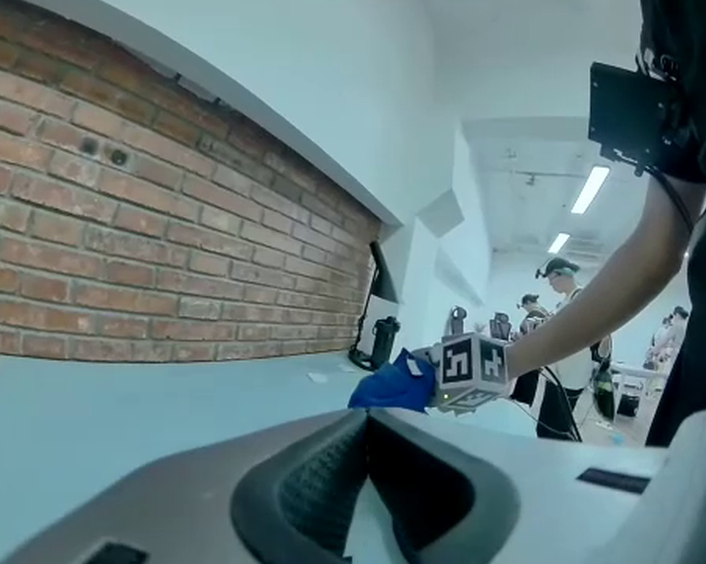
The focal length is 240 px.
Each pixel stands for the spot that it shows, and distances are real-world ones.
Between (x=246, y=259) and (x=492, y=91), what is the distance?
1642mm

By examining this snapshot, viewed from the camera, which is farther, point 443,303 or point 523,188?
point 523,188

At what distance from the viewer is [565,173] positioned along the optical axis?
2.399 meters

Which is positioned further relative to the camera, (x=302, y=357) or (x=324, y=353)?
(x=324, y=353)

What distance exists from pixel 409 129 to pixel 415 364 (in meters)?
1.163

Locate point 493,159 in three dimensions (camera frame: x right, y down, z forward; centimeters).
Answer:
(188.2, -168.5, 269.9)

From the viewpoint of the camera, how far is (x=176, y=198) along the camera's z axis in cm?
47.7

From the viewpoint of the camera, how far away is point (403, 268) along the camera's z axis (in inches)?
44.96

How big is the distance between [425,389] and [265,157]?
726 mm

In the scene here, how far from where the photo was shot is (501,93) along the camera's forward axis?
105.3 cm

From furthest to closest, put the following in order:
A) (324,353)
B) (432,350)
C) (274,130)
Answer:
(324,353)
(274,130)
(432,350)

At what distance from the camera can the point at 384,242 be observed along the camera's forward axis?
3.965 ft

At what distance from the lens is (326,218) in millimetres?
902

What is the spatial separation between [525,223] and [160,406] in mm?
5514

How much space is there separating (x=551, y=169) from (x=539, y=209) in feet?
3.993

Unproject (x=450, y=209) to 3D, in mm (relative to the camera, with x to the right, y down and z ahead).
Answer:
(534, -408, 1221)

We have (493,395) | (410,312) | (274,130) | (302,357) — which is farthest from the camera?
(410,312)

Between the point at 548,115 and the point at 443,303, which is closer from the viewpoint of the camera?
the point at 548,115

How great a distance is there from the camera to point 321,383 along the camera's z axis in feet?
2.130

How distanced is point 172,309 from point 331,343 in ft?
2.169

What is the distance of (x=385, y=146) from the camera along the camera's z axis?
0.907 meters

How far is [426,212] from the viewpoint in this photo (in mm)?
1169

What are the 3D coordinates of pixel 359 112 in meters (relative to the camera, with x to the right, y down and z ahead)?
(0.017, -0.605, 0.742)
